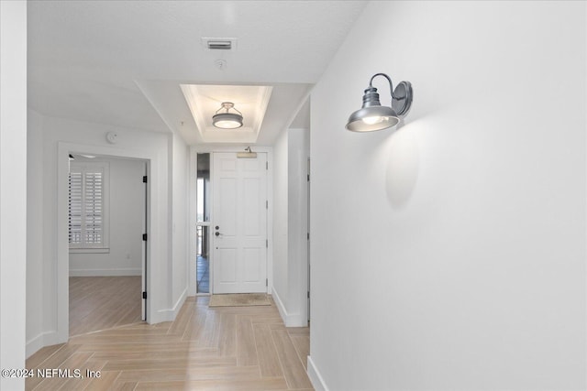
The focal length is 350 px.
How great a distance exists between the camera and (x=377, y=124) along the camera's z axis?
4.25 ft

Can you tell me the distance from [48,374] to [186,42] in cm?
303

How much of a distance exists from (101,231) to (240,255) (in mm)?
3419

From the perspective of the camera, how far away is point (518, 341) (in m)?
0.79

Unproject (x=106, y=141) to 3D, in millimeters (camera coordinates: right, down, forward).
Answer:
(-2154, -624, 4062)

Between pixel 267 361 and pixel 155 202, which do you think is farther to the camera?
pixel 155 202

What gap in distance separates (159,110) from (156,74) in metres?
1.16

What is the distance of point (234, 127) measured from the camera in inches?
170

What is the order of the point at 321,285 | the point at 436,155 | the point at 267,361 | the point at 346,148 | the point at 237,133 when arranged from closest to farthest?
the point at 436,155, the point at 346,148, the point at 321,285, the point at 267,361, the point at 237,133

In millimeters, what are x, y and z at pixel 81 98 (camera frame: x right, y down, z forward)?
(-1859, -851, 3082)

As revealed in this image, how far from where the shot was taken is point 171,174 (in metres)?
4.57

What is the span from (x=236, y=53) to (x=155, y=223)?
2.90 metres

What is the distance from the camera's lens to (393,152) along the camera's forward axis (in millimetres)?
1426

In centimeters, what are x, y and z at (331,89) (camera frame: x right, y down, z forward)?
(25, -70, 232)

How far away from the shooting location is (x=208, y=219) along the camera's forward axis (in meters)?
5.80

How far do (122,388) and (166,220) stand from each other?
2173 millimetres

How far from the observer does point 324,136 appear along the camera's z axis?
8.41 feet

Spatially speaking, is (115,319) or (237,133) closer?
(115,319)

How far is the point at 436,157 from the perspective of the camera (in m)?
1.10

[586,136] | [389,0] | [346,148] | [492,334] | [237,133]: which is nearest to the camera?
[586,136]

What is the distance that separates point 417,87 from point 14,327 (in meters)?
1.61

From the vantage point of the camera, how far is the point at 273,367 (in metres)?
3.17

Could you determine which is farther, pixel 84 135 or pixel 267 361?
pixel 84 135
